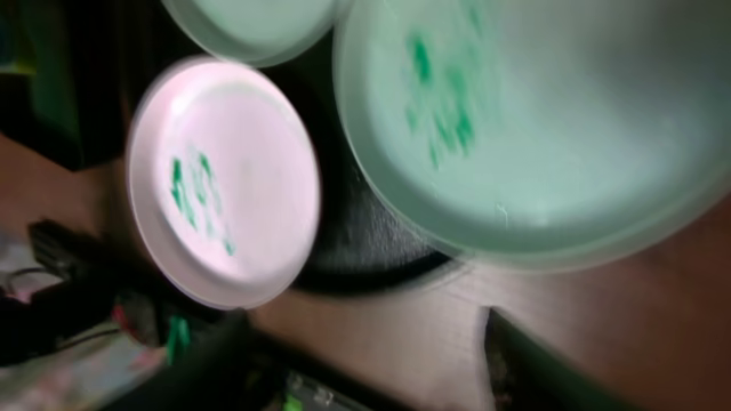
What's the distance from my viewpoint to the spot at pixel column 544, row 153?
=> around 17.6 cm
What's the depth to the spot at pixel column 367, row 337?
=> around 28.9 cm
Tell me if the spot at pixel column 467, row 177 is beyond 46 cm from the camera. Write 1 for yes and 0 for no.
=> 0
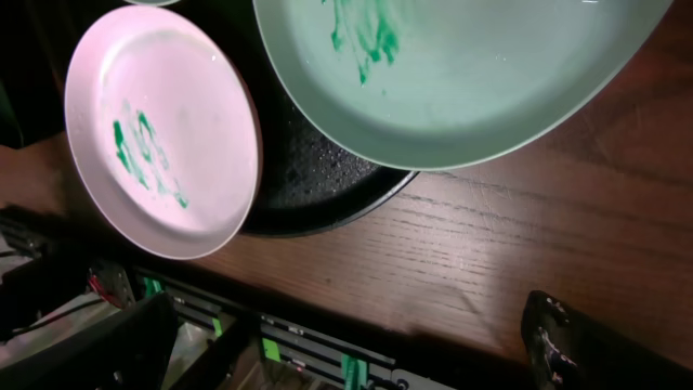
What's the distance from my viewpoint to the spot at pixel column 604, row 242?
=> around 18.7 cm
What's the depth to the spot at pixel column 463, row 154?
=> around 16.0 cm
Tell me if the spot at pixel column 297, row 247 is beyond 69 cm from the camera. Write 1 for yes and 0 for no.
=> 0
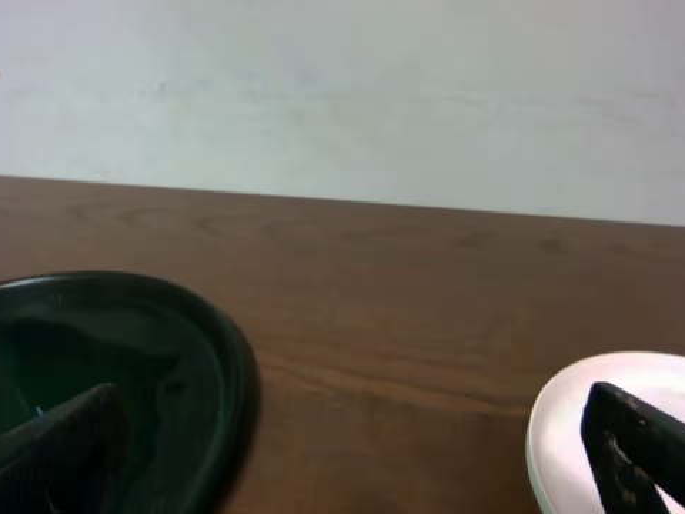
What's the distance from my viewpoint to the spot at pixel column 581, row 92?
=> around 49.6 cm
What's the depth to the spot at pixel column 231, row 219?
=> around 58.7 cm
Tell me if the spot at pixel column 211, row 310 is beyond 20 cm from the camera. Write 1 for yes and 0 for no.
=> 1
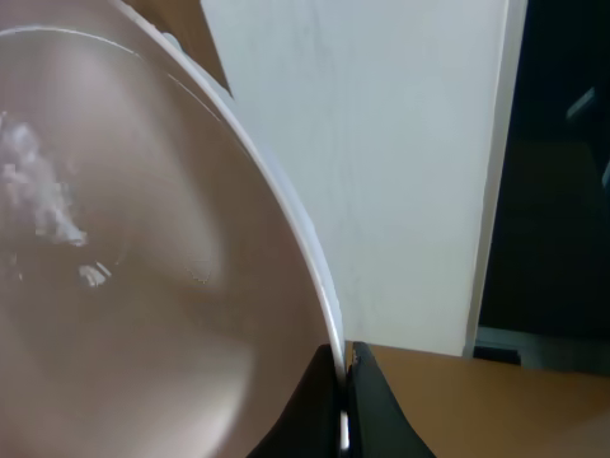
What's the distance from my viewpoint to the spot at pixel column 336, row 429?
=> around 6.5 cm
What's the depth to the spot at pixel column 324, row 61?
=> around 50.0 cm
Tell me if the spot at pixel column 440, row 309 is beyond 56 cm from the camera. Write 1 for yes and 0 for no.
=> 1
